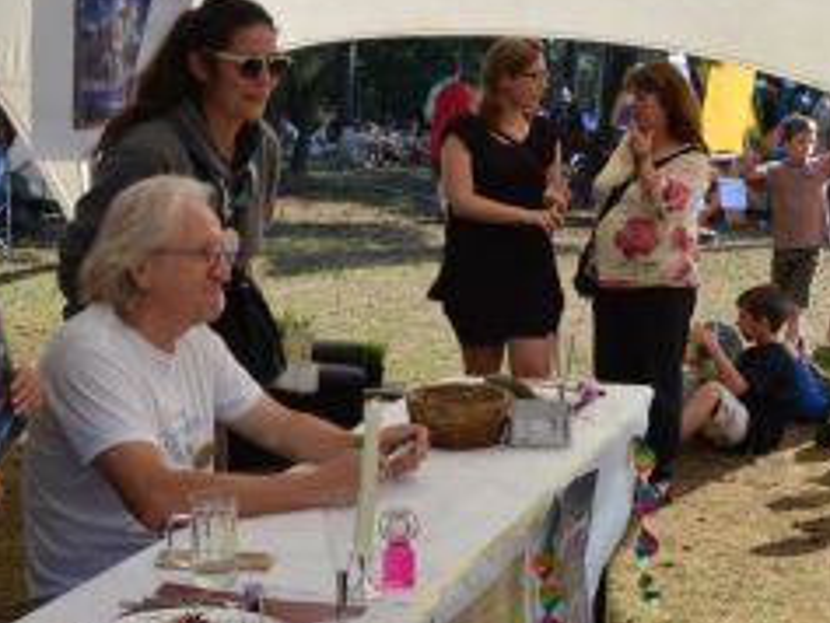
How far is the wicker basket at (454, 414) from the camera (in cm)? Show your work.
Edges: (406, 401), (514, 401)
Actual size ≈ 24.1 cm
Size in the image = 514 − 406 = 108 px
Focal length ≈ 1500 px
Distance = focal length × actual size ÷ size in the image = 1500 × 24.1 ÷ 108 = 334.7 cm
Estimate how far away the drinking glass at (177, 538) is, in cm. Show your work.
Edges: (178, 513), (174, 570)
Actual size ≈ 9.8 cm
Size in the image = √((178 − 174)² + (570 − 513)²) = 57 px
Distance = focal length × actual size ÷ size in the image = 1500 × 9.8 ÷ 57 = 257.9 cm
